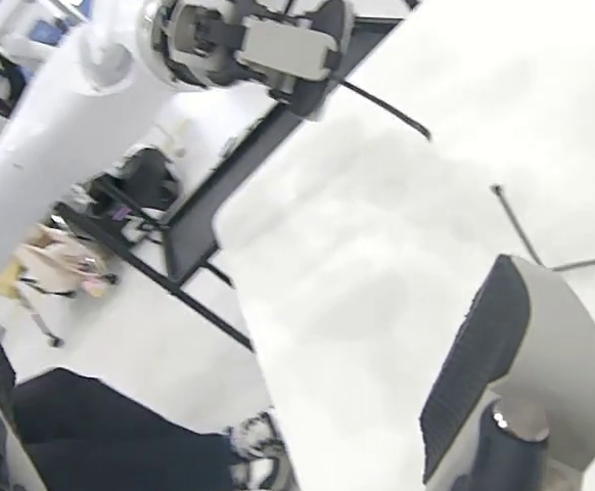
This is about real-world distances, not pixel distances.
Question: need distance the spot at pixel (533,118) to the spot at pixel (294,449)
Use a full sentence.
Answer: The segment joining the spot at pixel (533,118) and the spot at pixel (294,449) has a length of 0.27 meters.

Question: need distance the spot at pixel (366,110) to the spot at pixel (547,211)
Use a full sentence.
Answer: The segment joining the spot at pixel (366,110) and the spot at pixel (547,211) has a length of 0.25 meters.

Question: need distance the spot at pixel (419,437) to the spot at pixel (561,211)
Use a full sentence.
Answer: The segment joining the spot at pixel (419,437) and the spot at pixel (561,211) has a length of 0.15 meters.

